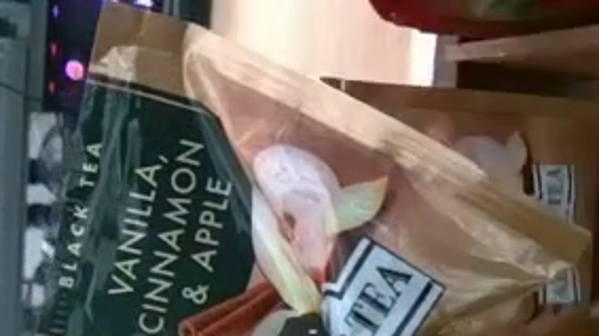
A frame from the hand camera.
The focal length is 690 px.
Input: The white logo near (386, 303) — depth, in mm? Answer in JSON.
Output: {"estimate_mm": 84}
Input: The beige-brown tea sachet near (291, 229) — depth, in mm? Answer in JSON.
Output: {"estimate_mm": 93}
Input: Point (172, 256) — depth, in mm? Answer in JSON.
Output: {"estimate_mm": 101}
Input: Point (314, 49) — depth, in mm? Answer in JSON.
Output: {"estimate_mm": 291}
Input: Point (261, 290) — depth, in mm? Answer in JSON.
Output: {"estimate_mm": 100}
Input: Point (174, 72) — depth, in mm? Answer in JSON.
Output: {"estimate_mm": 101}
